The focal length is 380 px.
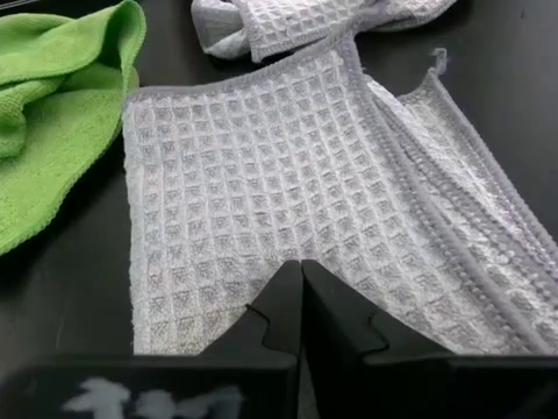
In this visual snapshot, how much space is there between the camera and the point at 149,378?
3.4 centimetres

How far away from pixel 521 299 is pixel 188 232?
107 mm

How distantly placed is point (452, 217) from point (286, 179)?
0.197ft

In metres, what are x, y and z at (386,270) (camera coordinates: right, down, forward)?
(0.034, 0.019, 0.121)

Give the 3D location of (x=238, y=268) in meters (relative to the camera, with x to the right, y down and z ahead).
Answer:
(-0.014, 0.020, 0.127)

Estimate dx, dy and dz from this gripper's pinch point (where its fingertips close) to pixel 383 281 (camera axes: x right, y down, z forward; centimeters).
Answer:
(2.7, 0.3, 1.0)

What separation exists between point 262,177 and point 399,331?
9.3 centimetres

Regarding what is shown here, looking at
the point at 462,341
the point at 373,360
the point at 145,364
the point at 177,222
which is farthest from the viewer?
the point at 177,222

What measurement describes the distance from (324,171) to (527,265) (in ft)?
0.237

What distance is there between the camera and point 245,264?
128 millimetres

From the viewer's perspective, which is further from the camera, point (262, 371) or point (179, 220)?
point (179, 220)

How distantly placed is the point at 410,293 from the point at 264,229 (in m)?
0.053

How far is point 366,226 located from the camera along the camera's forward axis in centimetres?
13.0

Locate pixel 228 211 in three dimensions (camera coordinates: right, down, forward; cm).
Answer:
(-1.9, 0.1, 13.9)

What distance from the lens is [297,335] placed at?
2.52 inches

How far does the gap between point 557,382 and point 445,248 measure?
9.1cm

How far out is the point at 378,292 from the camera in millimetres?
118

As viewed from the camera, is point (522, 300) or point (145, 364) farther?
point (522, 300)

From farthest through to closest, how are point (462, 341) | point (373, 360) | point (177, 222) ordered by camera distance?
point (177, 222) → point (462, 341) → point (373, 360)

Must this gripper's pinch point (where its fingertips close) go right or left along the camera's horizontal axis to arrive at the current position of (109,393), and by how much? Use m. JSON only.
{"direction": "left", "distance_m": 0.021}

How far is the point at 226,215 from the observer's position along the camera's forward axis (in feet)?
0.451

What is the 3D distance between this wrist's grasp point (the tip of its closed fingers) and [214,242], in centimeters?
3.6

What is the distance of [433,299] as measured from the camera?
11.5cm

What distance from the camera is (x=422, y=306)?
4.48 inches

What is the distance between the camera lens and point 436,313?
0.113 meters

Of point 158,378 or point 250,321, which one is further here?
point 250,321

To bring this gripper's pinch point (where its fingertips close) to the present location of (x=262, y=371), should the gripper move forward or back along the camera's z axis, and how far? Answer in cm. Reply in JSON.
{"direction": "back", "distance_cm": 7.5}
